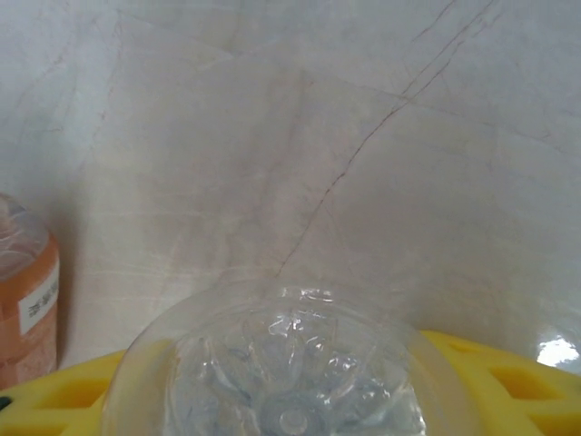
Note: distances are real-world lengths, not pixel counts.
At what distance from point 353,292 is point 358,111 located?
47mm

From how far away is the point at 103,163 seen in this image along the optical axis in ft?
0.39

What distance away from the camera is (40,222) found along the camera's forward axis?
0.12 meters

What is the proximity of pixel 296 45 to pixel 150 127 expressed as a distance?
0.05 m

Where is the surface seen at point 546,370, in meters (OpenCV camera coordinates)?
(0.050, 0.029, 0.068)

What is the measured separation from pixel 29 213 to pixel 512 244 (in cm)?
14.1

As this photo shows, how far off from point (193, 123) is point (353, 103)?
46mm

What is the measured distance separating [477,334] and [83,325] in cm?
14.1

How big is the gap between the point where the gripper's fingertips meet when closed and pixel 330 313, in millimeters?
14

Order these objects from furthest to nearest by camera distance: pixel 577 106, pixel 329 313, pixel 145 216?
pixel 145 216
pixel 329 313
pixel 577 106

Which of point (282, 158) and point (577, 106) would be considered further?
point (282, 158)

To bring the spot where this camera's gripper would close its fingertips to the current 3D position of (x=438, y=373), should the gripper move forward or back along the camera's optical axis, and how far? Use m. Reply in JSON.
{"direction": "back", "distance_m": 0.025}

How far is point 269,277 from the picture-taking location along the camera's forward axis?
105 millimetres

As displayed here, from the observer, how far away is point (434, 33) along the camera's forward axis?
75mm

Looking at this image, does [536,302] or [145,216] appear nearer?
[536,302]

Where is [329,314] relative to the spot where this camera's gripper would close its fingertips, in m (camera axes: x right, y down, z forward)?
(0.010, -0.010, 0.000)

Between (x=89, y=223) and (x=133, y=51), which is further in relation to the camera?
(x=89, y=223)

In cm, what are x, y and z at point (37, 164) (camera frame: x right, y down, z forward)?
(-9.1, -2.0, 12.9)

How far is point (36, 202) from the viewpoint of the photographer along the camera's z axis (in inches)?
5.30

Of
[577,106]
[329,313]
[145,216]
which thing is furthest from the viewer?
[145,216]

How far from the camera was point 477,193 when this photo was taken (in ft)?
0.26

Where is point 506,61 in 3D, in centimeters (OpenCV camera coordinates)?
(4.5, -3.2, 7.2)

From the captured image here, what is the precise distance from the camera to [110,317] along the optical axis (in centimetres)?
13.5

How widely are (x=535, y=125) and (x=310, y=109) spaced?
49 millimetres

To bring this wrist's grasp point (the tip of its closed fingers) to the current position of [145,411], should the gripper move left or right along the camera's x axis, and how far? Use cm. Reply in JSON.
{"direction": "left", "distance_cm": 2.6}

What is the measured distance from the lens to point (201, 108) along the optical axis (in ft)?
0.33

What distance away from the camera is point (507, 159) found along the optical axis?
0.08 m
